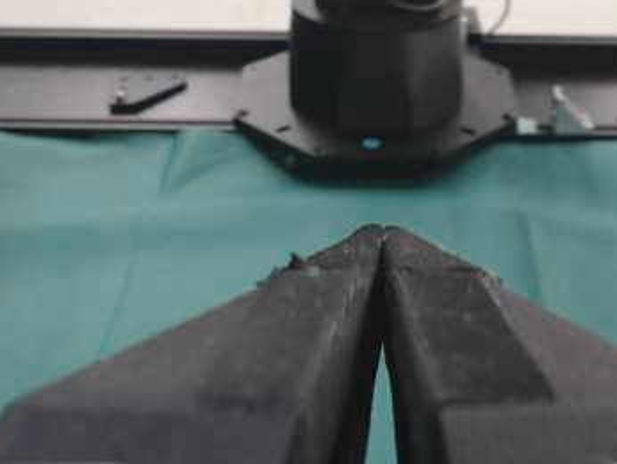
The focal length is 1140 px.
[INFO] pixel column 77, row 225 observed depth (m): 0.648
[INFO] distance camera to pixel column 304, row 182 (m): 0.692
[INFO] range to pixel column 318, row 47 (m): 0.682
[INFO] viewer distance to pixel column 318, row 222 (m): 0.656
